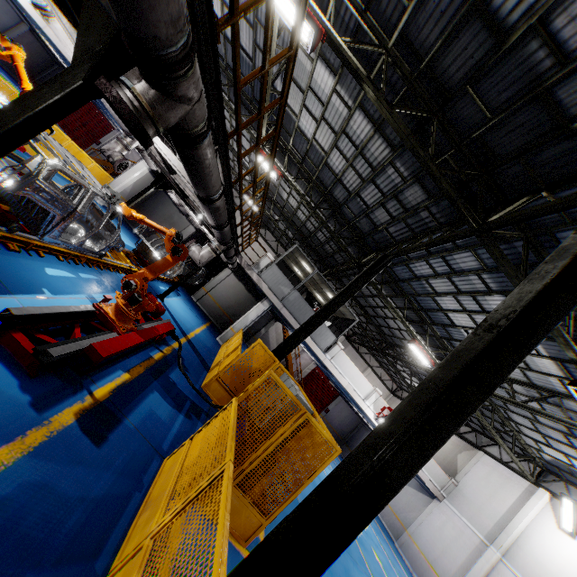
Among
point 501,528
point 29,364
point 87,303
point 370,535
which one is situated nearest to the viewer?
point 29,364

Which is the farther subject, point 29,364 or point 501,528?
point 501,528

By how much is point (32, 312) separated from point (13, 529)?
101 inches

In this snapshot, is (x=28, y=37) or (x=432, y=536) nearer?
(x=432, y=536)

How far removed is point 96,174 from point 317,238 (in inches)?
515

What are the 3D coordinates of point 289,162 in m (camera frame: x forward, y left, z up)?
(15.38, -0.07, 6.70)

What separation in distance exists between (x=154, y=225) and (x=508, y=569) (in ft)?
68.4

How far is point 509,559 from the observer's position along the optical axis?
13.7 metres

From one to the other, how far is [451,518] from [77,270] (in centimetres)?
2248

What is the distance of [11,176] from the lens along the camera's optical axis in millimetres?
4227

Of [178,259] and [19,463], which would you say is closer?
[19,463]

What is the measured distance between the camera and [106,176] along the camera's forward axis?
15.5 m

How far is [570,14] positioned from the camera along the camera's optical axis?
438cm

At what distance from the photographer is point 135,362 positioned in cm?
630

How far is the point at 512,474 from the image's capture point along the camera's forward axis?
16.6m

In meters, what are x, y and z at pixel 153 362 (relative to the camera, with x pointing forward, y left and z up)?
(7.09, 3.31, -1.83)

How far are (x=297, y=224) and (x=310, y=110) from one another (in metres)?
10.4

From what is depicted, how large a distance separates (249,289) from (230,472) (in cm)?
1816

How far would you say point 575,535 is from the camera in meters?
12.9

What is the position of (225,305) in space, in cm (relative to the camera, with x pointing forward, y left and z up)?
(2044, 444, -118)

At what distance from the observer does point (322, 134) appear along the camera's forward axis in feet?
37.4

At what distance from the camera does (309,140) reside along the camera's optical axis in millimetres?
12391

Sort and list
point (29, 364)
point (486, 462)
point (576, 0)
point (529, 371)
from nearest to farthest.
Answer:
point (29, 364)
point (576, 0)
point (529, 371)
point (486, 462)
